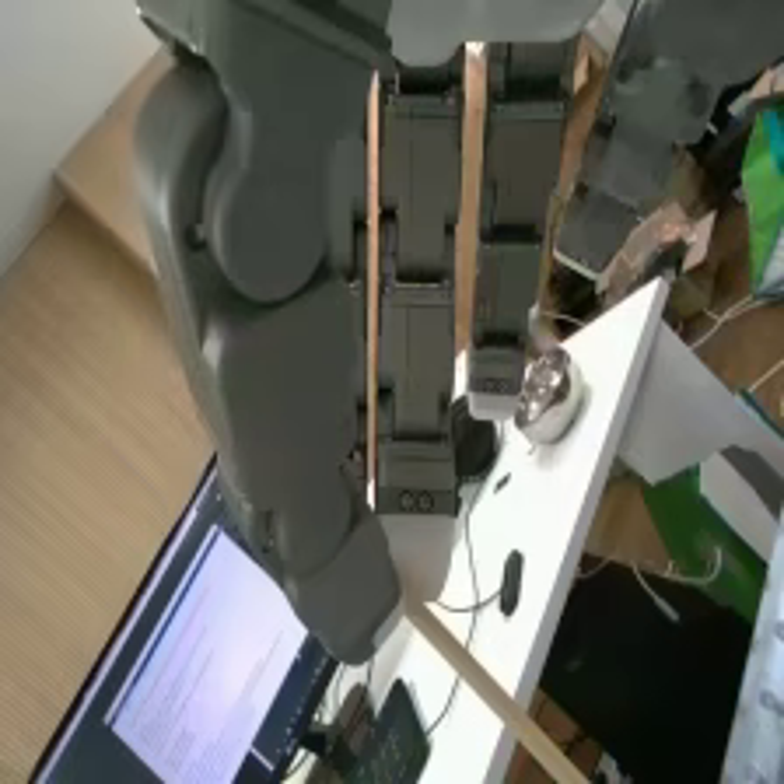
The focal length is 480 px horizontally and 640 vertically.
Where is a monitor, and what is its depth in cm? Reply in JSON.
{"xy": [208, 677], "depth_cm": 76.4}
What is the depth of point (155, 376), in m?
2.435
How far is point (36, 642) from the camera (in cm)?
212.6
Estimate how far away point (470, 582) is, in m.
0.695
